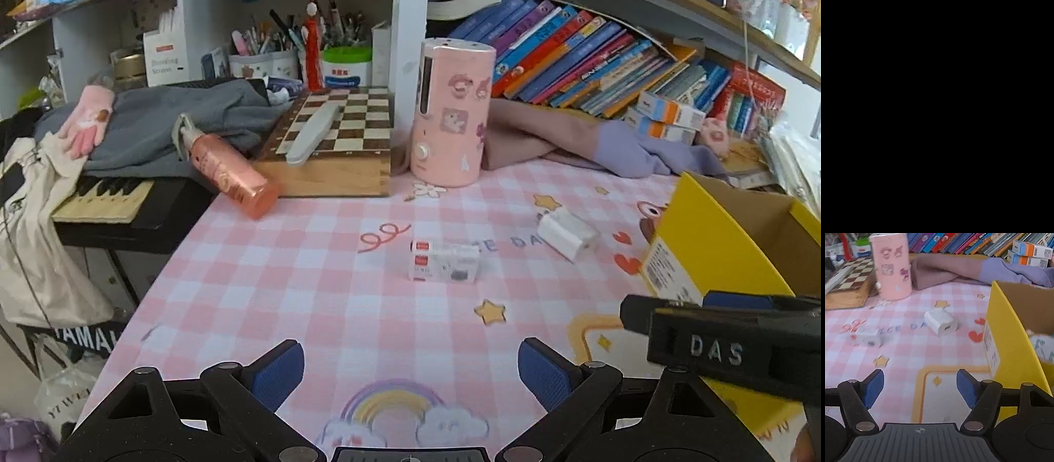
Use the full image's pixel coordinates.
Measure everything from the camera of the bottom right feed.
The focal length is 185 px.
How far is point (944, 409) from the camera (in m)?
0.223
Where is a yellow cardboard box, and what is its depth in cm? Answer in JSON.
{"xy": [1009, 342], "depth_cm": 18.9}
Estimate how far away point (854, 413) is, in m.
0.062
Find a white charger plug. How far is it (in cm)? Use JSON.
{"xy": [942, 322], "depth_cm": 32.3}
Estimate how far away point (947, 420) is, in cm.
20.9
